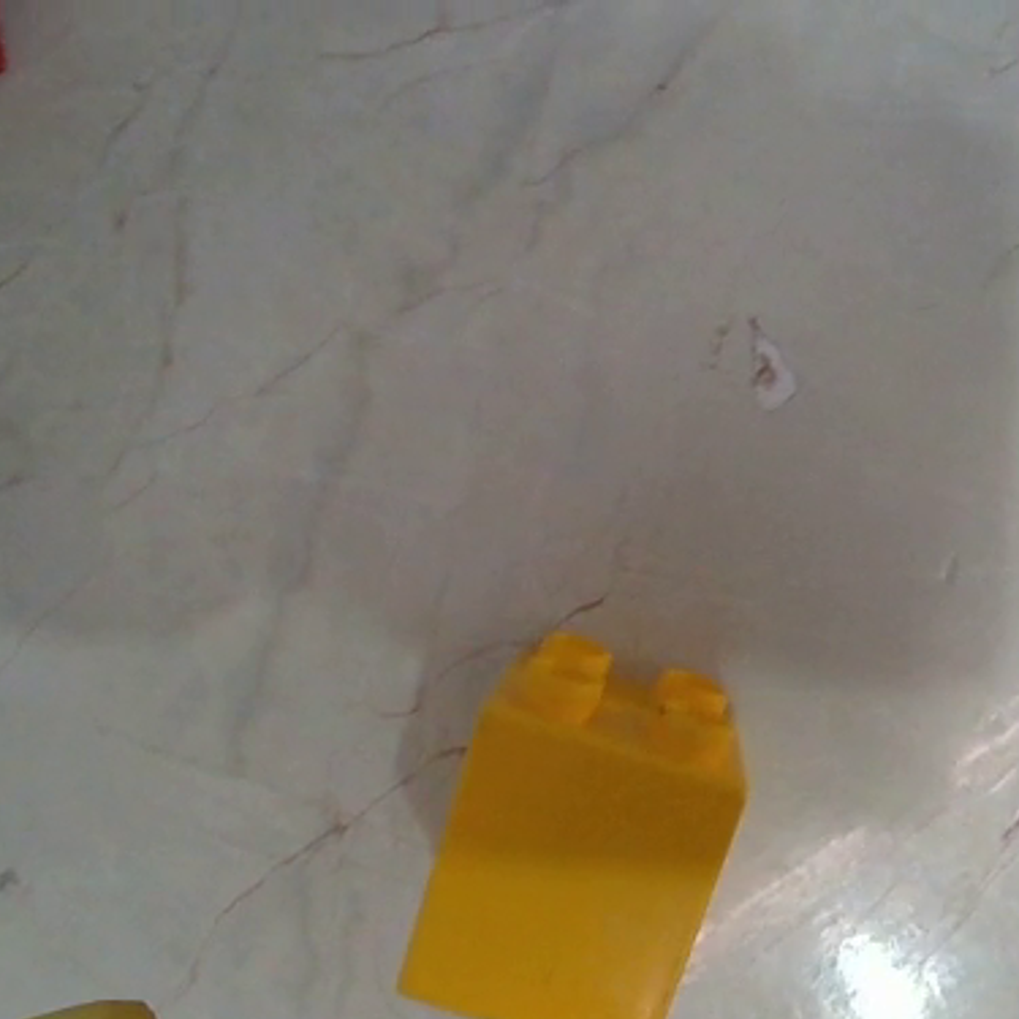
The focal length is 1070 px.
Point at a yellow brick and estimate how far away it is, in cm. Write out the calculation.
Pixel: (599, 789)
Edge pixels: (455, 805), (714, 888)
Span in the image = √((714 - 455)² + (888 - 805)²) = 272 px
Actual span ≈ 3.1 cm
Distance from the camera = focal length × actual span / span in the image = 1070 × 3.1 / 272 = 12.2 cm
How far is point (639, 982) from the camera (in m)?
0.124
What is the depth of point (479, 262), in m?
0.139
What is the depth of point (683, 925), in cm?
12.2
